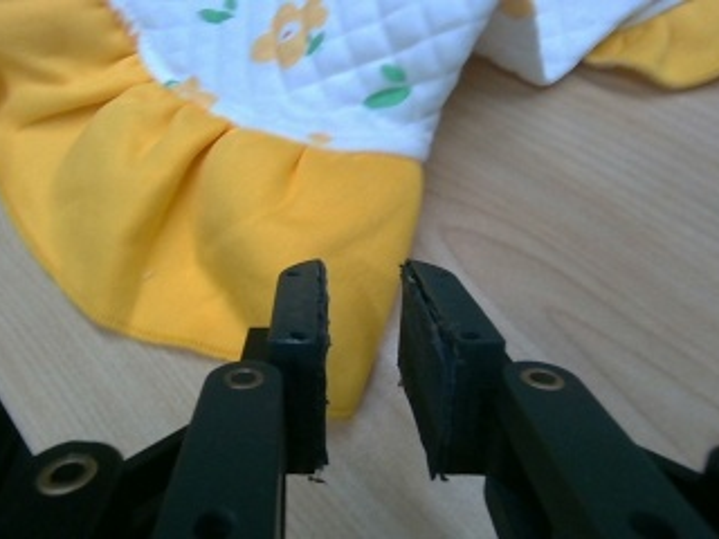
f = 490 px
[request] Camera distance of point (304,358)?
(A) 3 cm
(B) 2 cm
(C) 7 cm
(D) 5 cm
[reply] (C)
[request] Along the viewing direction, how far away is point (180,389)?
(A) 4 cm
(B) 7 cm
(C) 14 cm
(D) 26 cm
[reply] (C)
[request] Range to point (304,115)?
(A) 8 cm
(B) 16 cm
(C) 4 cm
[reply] (B)
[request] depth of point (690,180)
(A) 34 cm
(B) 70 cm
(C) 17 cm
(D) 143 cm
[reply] (C)
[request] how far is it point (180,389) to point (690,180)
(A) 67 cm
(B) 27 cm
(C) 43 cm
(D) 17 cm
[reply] (D)
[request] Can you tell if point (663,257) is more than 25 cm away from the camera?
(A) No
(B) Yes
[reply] (A)
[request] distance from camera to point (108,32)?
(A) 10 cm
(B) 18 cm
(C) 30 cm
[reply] (B)
